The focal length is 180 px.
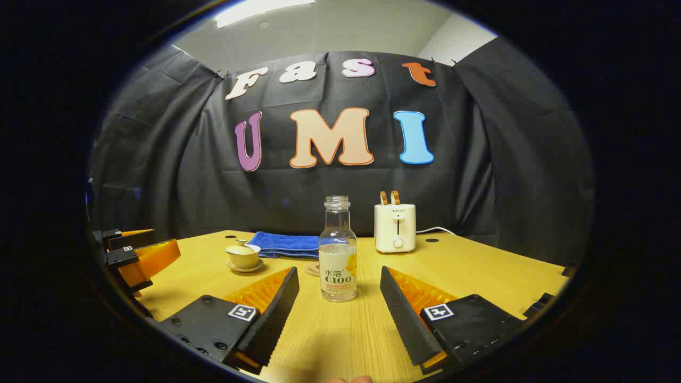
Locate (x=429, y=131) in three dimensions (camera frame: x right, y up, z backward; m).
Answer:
(0.409, 0.337, -0.657)

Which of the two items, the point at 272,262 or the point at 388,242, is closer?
the point at 272,262

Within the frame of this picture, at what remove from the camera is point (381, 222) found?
49.0 cm

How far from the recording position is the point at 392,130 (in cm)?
68.4

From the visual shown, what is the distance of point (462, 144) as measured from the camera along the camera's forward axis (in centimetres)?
62.9

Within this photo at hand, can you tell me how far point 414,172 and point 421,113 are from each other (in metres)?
0.349

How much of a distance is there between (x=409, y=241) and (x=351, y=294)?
0.959 feet

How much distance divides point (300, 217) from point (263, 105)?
2.369ft

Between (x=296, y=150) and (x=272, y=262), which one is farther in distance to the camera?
(x=296, y=150)

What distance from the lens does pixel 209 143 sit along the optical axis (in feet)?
2.331

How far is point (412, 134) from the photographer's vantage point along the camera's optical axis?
0.666 meters

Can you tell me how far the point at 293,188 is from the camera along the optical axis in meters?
0.718

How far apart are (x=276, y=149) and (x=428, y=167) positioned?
27.25 inches

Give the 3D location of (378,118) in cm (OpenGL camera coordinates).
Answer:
(16.8, 39.6, -68.3)

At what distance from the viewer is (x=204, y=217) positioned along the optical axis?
65.2 centimetres

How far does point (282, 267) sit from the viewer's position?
1.218 ft

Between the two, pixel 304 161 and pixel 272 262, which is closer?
pixel 272 262

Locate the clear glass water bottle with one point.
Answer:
(338,253)
